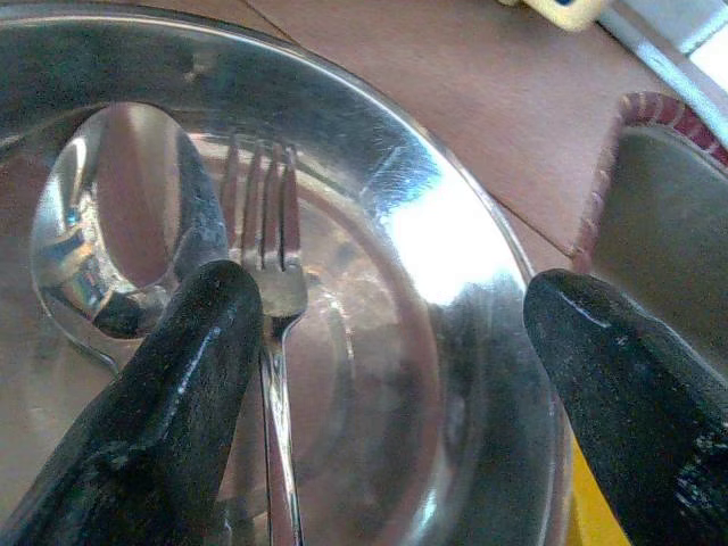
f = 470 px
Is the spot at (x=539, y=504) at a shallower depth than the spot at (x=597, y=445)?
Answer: no
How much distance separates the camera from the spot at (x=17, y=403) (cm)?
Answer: about 9.7 cm
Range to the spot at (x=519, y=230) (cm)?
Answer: about 19.2 cm
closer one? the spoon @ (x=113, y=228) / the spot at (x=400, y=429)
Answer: the spoon @ (x=113, y=228)
